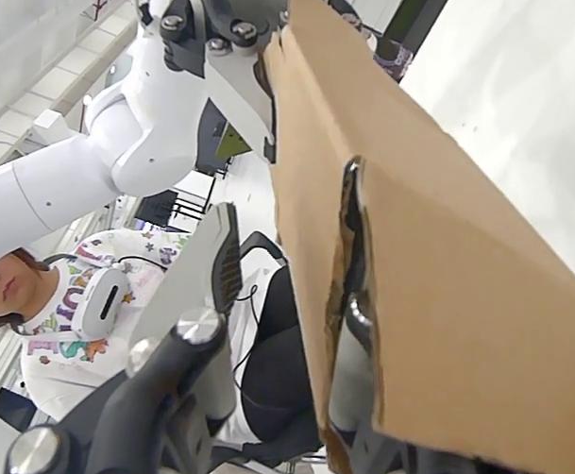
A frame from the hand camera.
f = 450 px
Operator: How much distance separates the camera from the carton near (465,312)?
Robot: 8 centimetres.
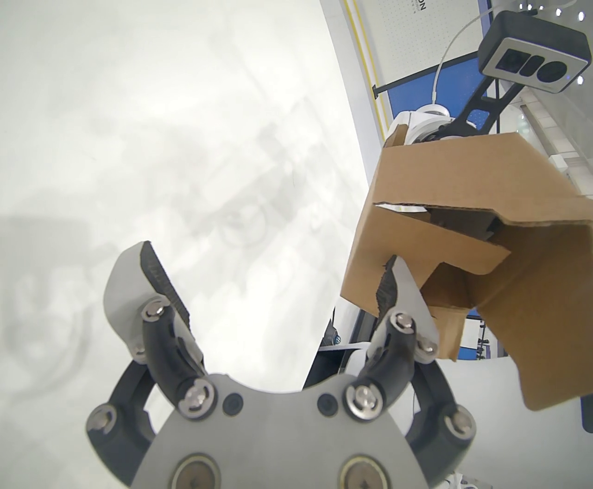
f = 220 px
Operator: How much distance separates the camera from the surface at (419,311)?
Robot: 9 centimetres.
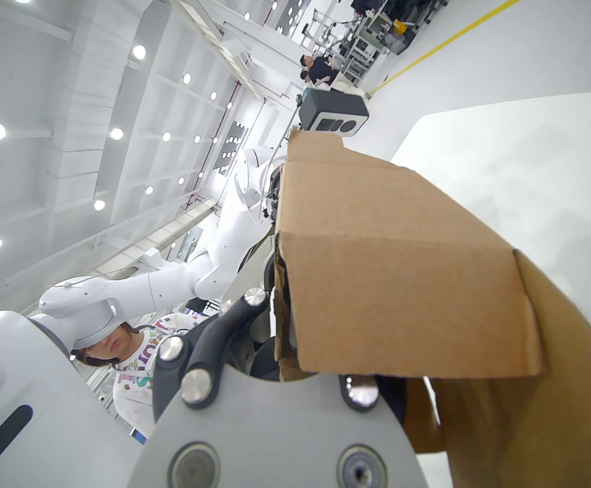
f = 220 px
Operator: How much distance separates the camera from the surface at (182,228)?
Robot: 565 centimetres.
